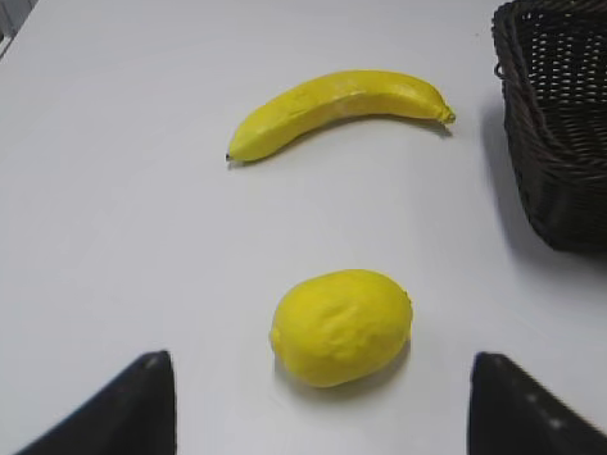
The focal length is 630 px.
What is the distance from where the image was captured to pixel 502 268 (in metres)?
0.431

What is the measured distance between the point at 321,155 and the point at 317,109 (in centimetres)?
3.6

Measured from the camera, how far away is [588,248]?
42.5 cm

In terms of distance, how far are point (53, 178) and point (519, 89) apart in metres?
0.347

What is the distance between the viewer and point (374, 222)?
0.458 metres

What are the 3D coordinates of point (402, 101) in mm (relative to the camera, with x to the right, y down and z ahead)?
(81, -103, 514)

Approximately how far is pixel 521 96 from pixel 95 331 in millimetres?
317

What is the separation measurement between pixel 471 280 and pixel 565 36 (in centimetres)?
21.1

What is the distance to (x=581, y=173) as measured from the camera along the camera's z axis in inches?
14.31

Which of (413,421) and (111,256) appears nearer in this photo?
(413,421)

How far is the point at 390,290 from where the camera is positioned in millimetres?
361

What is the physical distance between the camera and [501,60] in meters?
0.455

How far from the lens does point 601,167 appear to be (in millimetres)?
365

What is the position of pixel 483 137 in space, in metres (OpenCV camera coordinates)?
(0.148, -0.074, 0.517)

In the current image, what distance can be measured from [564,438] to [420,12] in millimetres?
610

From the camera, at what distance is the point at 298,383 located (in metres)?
0.376

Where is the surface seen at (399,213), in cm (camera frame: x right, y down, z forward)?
(7.1, -1.0, 46.4)

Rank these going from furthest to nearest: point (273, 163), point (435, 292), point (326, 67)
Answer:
point (326, 67) > point (273, 163) > point (435, 292)

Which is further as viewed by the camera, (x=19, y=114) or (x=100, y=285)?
(x=19, y=114)

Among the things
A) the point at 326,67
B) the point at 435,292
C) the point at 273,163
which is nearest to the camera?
the point at 435,292

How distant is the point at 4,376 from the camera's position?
0.380 meters

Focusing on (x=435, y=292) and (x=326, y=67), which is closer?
(x=435, y=292)

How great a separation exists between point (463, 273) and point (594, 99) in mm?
203
